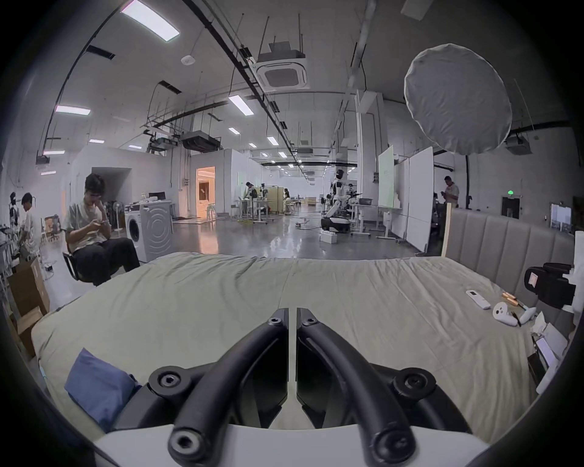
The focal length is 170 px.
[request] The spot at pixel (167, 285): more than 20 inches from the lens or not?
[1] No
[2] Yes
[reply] 2
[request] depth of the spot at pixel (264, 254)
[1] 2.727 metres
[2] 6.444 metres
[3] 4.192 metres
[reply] 1
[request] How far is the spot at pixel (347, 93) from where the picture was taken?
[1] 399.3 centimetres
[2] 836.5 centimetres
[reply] 1
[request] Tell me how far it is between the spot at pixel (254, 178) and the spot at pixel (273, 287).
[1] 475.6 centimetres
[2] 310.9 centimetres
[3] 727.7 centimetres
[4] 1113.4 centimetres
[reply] 3
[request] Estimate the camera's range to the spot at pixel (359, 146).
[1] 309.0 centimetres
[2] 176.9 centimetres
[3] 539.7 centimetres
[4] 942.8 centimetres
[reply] 3
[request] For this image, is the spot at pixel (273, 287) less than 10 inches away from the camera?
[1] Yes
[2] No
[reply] 2
